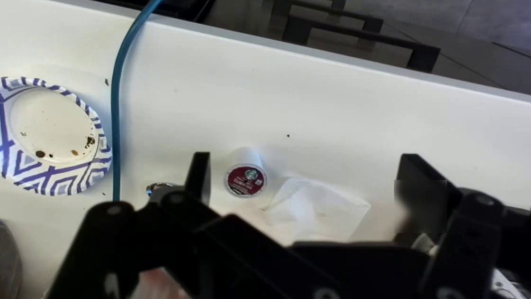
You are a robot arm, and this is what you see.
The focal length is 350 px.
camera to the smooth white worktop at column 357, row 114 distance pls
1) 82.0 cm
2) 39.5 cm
2
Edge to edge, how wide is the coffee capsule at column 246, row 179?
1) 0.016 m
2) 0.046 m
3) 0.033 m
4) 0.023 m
2
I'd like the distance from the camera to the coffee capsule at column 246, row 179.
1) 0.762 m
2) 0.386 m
2
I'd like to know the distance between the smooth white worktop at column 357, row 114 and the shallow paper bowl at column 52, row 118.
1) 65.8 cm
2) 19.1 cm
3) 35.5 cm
3
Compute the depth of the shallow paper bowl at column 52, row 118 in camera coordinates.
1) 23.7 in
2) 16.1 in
2
